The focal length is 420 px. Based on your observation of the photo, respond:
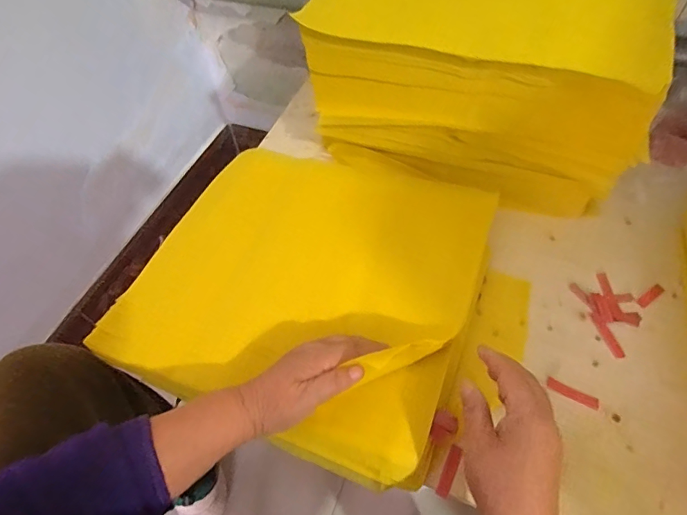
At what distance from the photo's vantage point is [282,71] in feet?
3.312

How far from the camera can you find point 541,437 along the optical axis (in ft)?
0.950

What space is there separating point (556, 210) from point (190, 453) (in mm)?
480

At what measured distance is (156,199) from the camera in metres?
0.984

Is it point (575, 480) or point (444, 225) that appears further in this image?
point (444, 225)

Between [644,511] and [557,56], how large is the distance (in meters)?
0.406

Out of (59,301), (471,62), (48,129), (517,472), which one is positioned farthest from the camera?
(59,301)

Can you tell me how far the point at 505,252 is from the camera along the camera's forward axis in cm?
51.5

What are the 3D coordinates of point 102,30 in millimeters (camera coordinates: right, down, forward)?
(-437, -411, 761)

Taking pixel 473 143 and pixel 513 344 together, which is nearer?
pixel 513 344

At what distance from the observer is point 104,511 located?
27.9cm

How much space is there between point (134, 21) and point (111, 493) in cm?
84.9

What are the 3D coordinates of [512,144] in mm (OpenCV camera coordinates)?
(193, -129, 482)

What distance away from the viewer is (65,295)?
83.1 centimetres

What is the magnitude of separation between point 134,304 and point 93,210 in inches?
19.10

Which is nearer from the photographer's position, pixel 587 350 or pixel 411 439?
pixel 411 439

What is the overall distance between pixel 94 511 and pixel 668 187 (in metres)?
0.674

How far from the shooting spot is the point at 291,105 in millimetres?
717

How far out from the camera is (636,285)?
18.89 inches

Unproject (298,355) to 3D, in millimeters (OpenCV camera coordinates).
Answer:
(-39, 85, 365)

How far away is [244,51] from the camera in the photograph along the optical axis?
975 mm

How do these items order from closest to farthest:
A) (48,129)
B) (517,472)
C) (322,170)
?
1. (517,472)
2. (322,170)
3. (48,129)

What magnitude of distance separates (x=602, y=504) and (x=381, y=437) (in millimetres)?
196
